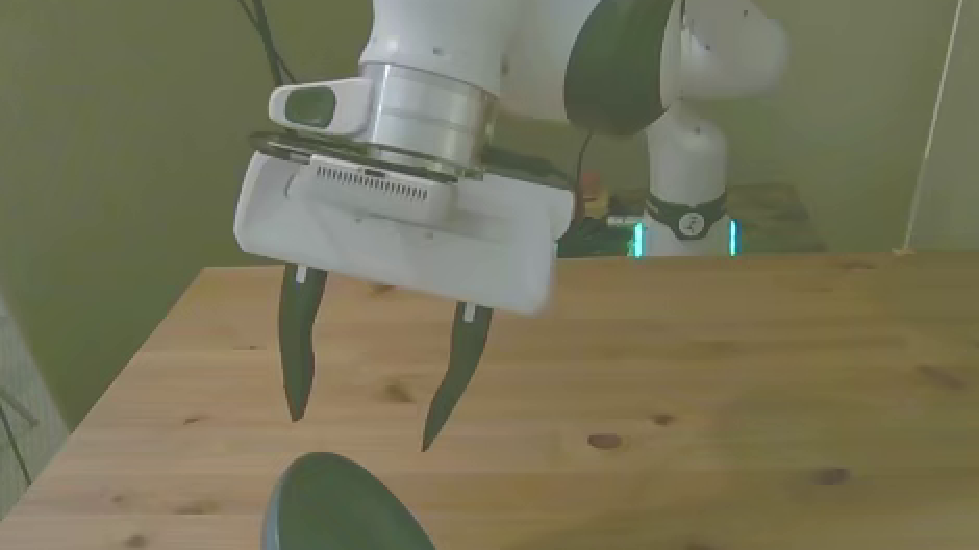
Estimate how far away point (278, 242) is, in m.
0.50
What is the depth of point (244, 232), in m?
0.50
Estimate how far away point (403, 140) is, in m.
0.46
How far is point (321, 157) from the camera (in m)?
0.48
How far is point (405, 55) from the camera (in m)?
0.46
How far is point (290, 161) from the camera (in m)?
0.49
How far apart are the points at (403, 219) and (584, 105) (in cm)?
14.0
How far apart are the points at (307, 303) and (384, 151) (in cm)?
10.7
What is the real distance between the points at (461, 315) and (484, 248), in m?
0.04
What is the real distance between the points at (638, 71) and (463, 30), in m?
0.11
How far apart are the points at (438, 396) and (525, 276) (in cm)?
9.3
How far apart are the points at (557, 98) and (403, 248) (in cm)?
14.4
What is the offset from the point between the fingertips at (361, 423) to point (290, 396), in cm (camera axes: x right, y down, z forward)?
-4.2, -1.8, -0.9
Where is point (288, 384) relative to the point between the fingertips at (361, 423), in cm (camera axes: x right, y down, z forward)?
-4.3, -2.6, -0.9
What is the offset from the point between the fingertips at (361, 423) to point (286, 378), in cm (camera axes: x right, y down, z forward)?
-4.4, -3.0, -0.9
